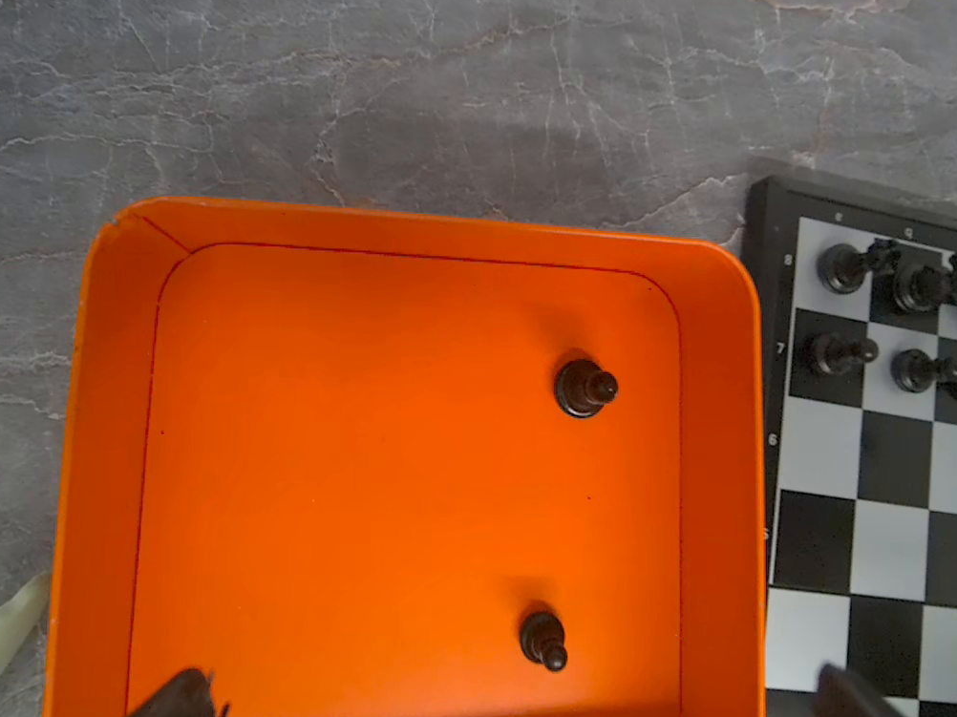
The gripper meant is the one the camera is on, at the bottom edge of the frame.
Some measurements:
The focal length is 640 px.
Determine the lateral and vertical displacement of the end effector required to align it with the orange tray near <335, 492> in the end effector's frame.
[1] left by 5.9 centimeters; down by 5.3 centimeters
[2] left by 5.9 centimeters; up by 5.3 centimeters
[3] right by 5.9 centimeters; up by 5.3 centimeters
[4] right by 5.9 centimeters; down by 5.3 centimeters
1
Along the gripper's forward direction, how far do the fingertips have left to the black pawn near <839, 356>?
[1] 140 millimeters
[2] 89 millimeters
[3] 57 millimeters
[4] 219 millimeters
1
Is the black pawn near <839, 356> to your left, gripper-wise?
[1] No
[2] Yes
1
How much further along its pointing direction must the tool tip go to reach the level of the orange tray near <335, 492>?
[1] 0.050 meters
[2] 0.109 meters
2
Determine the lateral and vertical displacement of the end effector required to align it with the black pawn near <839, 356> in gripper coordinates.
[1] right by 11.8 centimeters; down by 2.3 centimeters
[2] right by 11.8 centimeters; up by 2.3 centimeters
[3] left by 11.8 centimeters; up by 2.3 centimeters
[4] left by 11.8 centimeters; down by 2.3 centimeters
1
